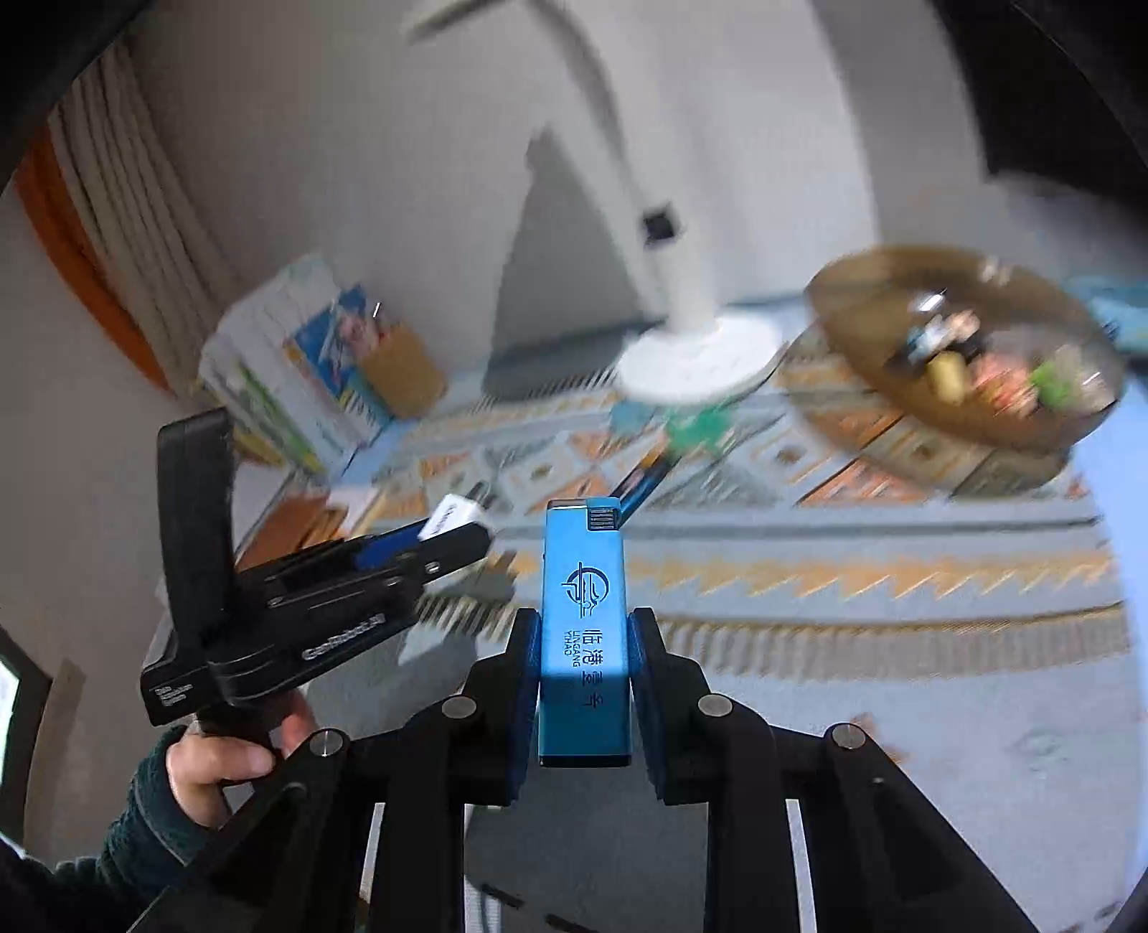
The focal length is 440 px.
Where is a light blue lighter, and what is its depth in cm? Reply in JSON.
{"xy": [583, 708], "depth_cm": 10.4}
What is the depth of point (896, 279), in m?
0.288
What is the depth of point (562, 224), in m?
0.416
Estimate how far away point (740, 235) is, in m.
0.362
